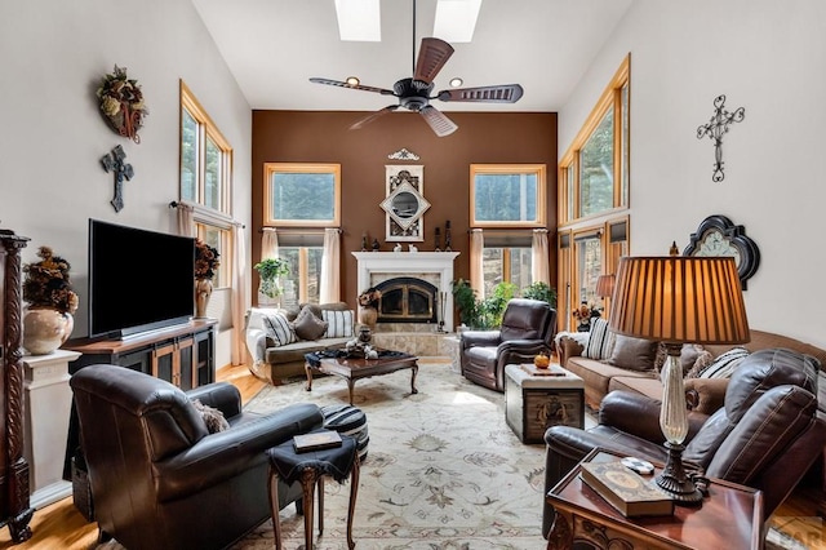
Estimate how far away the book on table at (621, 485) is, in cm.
141.6
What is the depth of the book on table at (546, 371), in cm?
370.1
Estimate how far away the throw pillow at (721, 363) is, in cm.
302.7
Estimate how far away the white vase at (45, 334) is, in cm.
253.7
